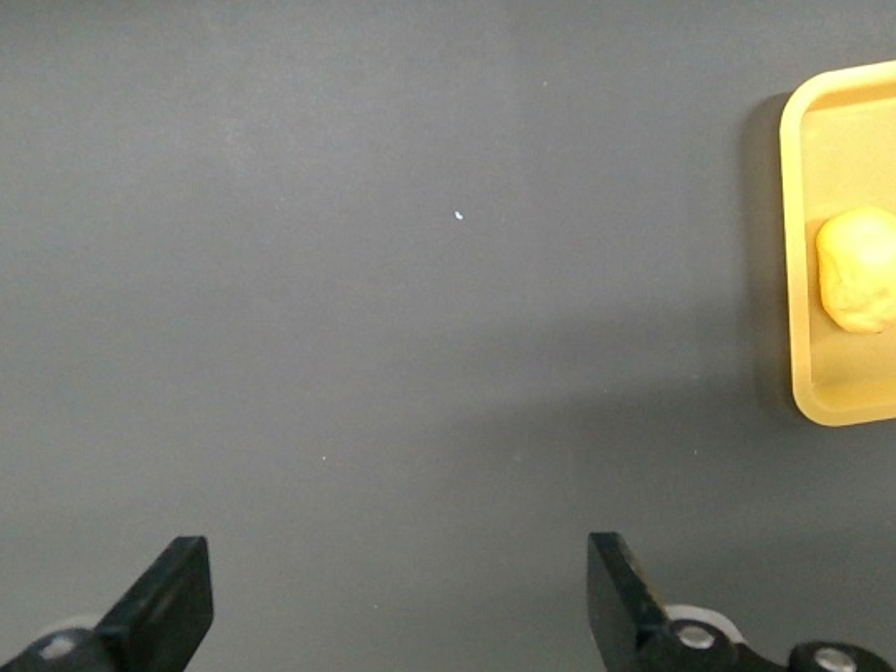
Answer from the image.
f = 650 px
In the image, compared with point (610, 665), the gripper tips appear higher.
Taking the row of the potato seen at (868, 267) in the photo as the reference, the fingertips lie below it.
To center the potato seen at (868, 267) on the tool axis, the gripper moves 30.8 cm to the right and 8.2 cm up.
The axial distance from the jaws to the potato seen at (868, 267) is 29.1 cm.
